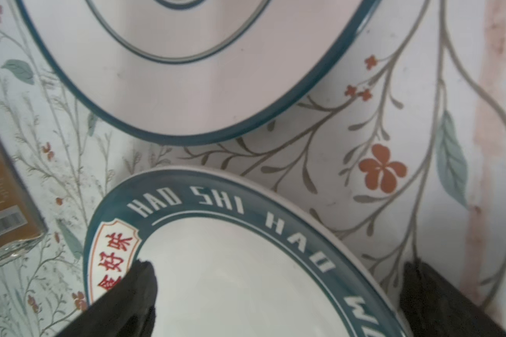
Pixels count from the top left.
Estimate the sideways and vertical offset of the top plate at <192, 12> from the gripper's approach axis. To line the gripper up with the top plate at <192, 12> in its own frame, it should move 3.5 centimetres to the left and 8.0 centimetres up.
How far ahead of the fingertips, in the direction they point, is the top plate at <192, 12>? Around 5.0 centimetres forward.
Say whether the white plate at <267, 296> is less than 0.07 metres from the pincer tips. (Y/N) Y
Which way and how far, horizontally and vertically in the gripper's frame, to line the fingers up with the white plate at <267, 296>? It's 0.6 centimetres to the left and 3.2 centimetres down in the gripper's frame.
